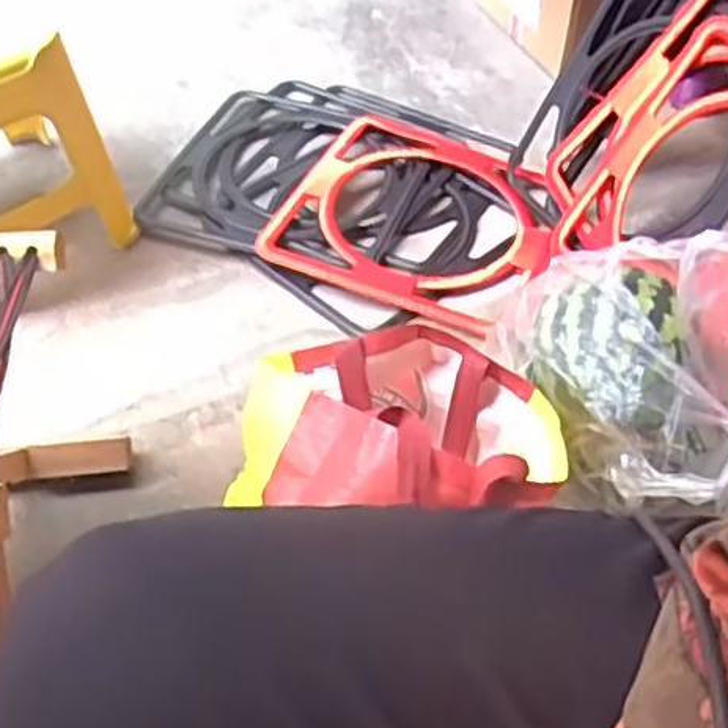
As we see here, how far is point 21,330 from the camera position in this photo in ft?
3.42

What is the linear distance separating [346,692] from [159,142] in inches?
44.17

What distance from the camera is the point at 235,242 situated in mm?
1151

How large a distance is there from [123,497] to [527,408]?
0.40 m

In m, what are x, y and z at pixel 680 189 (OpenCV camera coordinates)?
(0.427, -0.236, 1.194)

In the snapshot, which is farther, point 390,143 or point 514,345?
point 390,143

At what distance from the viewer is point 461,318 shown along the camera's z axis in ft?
3.41

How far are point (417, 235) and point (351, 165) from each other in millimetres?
158

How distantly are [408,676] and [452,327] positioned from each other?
766mm

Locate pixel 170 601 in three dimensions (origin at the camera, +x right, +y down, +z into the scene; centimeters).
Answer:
(-6.3, 7.8, 30.5)

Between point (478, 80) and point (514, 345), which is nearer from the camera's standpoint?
point (514, 345)

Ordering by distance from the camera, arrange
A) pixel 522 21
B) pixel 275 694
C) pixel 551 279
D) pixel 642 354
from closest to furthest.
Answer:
pixel 275 694, pixel 642 354, pixel 551 279, pixel 522 21

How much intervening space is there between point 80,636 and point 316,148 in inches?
41.33

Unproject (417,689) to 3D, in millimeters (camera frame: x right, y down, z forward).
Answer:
(18, 105, 297)

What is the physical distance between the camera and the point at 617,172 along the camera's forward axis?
1.02 meters

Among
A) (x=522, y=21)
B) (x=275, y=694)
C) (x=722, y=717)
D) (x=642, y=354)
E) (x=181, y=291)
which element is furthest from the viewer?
(x=522, y=21)

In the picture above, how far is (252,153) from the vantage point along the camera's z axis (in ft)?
4.22

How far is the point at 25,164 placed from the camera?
1.24 metres

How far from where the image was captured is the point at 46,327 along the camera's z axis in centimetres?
105.2

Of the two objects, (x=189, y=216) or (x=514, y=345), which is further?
(x=189, y=216)

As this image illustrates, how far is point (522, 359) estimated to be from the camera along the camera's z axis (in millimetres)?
852

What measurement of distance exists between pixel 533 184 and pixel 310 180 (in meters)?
0.30

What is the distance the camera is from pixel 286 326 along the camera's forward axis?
105.6cm
